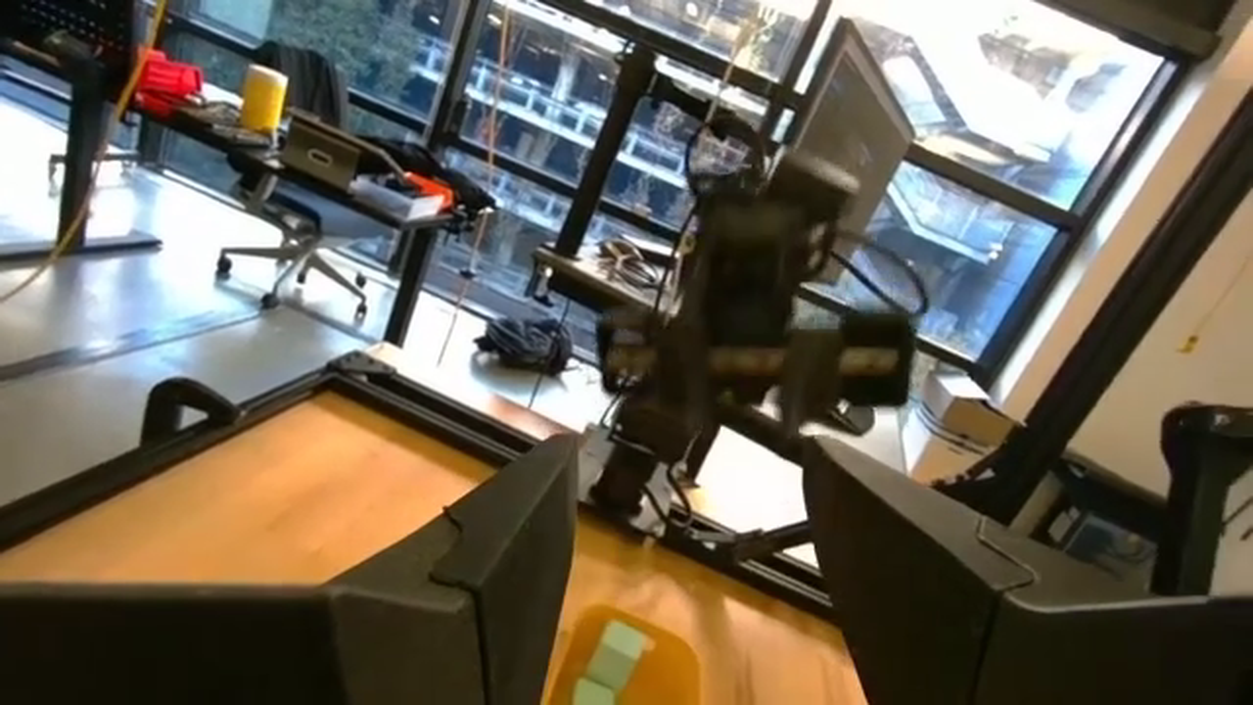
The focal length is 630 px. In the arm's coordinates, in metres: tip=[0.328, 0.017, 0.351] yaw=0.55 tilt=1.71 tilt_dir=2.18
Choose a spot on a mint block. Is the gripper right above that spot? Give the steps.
Mint block: at (611, 657)
Spot straight below the gripper: below the picture
Offset right in the picture ≈ 0.085 m
Offset up in the picture ≈ 0.309 m
Picture right, in the arm's axes = (cos(yaw), sin(yaw)) = (cos(0.55), sin(0.55)) = (0.853, 0.523)
Picture up, in the arm's axes = (-sin(yaw), cos(yaw)) = (-0.523, 0.853)
Move = offset right × picture right + offset up × picture up = 0.085 × (0.853, 0.523) + 0.309 × (-0.523, 0.853) = (-0.089, 0.308) m
New position = tip + move = (0.328, 0.017) + (-0.089, 0.308) = (0.239, 0.325) m
Length of the move = √((-0.089)² + 0.308²) = 0.321 m
Lined up (within 0.02 m)? 0.321 ≥ 0.02, so no
